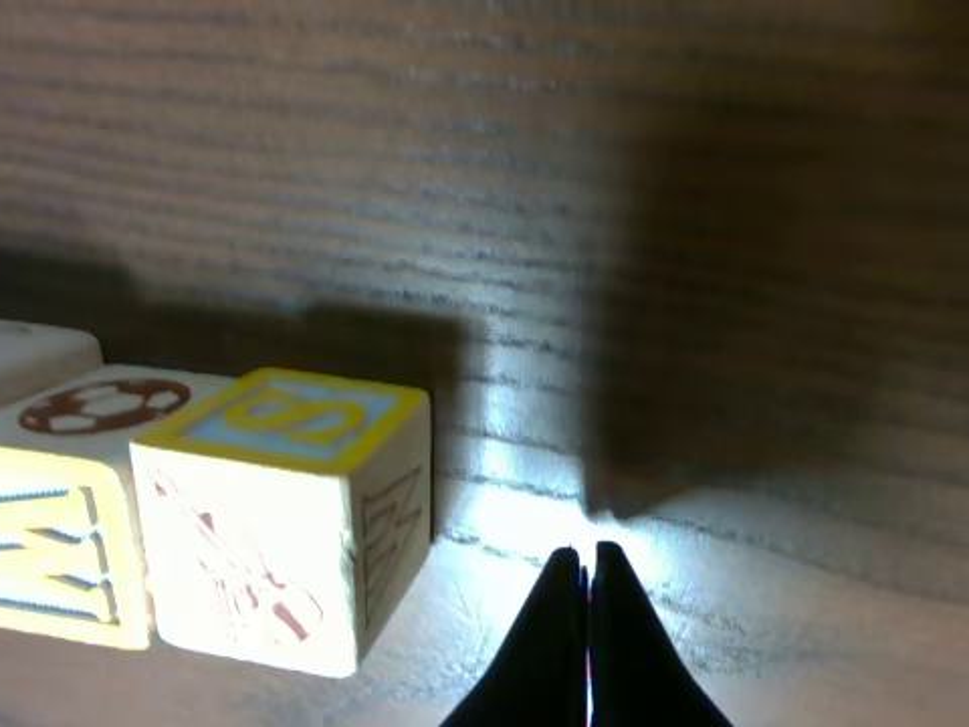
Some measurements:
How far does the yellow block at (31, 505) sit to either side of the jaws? 7.4 cm left
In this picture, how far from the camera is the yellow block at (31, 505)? 8.8 cm
